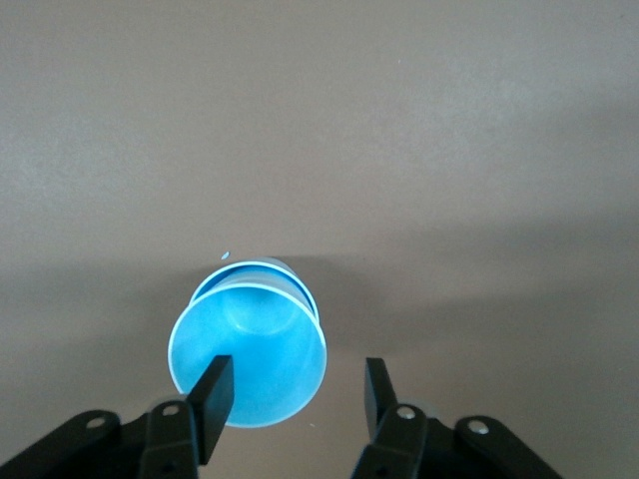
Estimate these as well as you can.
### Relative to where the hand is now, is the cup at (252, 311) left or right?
Left

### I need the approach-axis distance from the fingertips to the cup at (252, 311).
Approx. 12.4 centimeters

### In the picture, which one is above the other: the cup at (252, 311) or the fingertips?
The cup at (252, 311)

